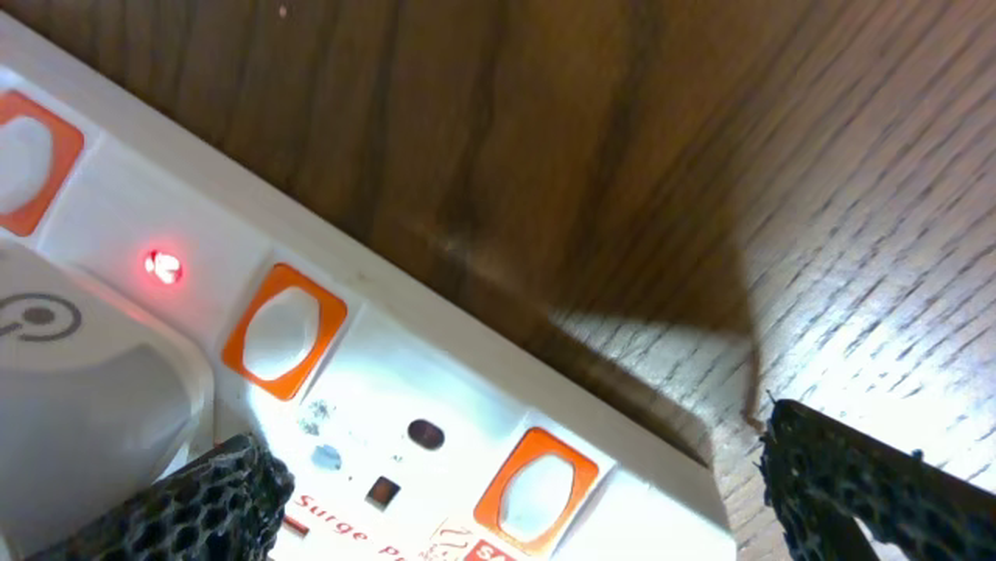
Which way should I jog the tool to line it up with the orange-framed switch at (282, 337), left or right?
Answer:
left
Distance from the end of the fingers to the red light at (164, 267), please. A rough figure will do. Write numbers in words.
Answer:
seven centimetres
The orange-framed switch at (282, 337) is how far from the camera? A rough figure will do. Write numbers in words.
Answer:
nine centimetres
